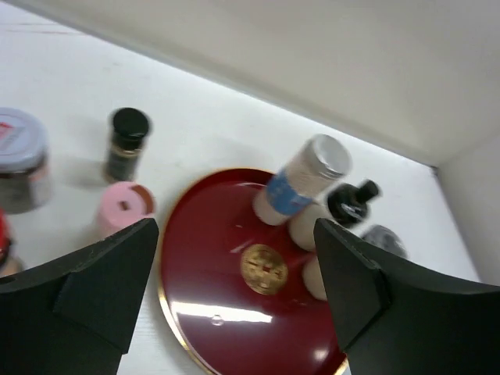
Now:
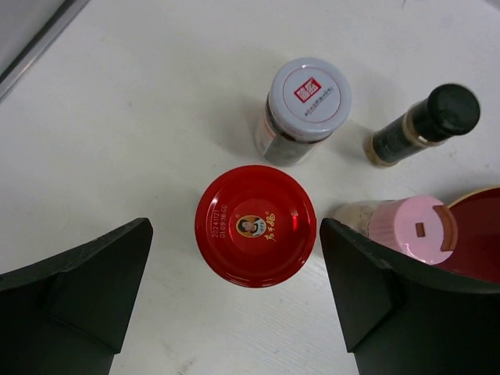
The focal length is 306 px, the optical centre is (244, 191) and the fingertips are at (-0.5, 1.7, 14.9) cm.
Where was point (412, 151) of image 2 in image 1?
[133, 164]
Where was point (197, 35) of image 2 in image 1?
out of view
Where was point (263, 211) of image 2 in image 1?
out of view
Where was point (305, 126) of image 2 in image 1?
[5, 159]
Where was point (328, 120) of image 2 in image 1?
[26, 150]
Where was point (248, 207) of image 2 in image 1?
out of view
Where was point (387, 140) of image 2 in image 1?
[111, 163]
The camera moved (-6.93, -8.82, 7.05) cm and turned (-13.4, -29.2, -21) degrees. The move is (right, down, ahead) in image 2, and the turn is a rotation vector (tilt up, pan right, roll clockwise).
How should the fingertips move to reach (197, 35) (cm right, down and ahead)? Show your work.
In image 1: out of view, so can't triangulate
Depth by eye ≈ 32.7 cm
Right of the camera ≈ -5.1 cm
Down from the camera ≈ -16.9 cm
Offset = (right, down, depth) − fingertips = (-5.1, -16.9, 32.7) − (-0.5, 1.7, 14.9) = (-4.6, -18.6, 17.8) cm
Between the fingers? no
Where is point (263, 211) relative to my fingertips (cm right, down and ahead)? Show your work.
In image 1: out of view, so can't triangulate
Depth by eye ≈ 16.4 cm
Right of the camera = (x − centre x) × depth ÷ focal length = (263 − 244) × 16.4 ÷ 306 = 1.0 cm
Down from the camera = (y − centre y) × depth ÷ focal length = (211 − 191) × 16.4 ÷ 306 = 1.1 cm
Offset = (right, down, depth) − fingertips = (1.0, 1.1, 16.4) − (-0.5, 1.7, 14.9) = (1.5, -0.6, 1.5) cm
Between the fingers? maybe
